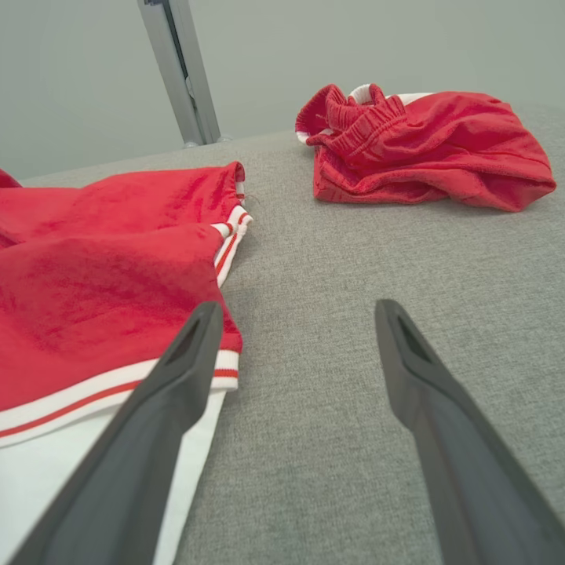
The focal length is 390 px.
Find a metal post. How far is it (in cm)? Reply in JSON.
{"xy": [177, 71], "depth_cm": 67.6}
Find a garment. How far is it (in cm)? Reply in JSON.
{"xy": [18, 289], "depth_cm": 19.7}
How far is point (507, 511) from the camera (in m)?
0.056
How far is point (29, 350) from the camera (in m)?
0.198
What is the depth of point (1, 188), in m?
0.262
